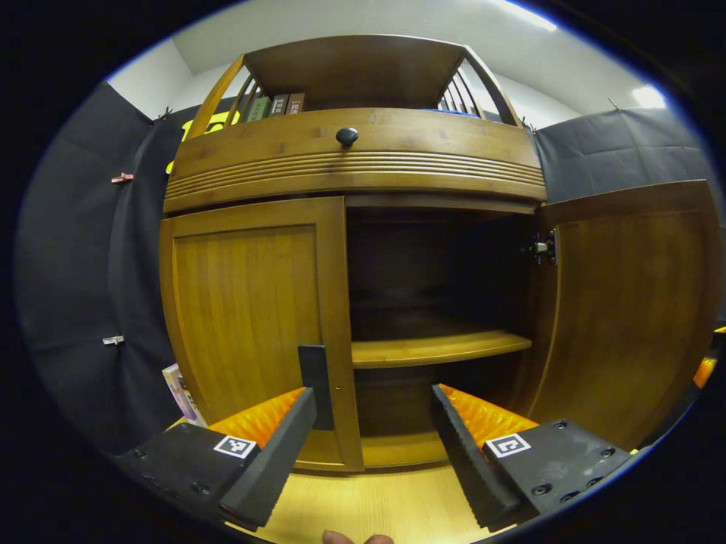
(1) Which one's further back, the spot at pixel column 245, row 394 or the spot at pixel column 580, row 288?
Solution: the spot at pixel column 245, row 394
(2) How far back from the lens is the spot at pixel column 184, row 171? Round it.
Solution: 0.21 m
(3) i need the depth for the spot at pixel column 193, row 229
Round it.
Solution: 0.21 m
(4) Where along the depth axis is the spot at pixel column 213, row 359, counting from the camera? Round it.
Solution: 0.22 m
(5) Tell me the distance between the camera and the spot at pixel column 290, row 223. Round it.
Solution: 0.21 m
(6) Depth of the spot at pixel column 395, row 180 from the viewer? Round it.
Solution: 0.21 m
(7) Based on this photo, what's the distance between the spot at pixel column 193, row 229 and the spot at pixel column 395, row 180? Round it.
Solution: 0.22 m
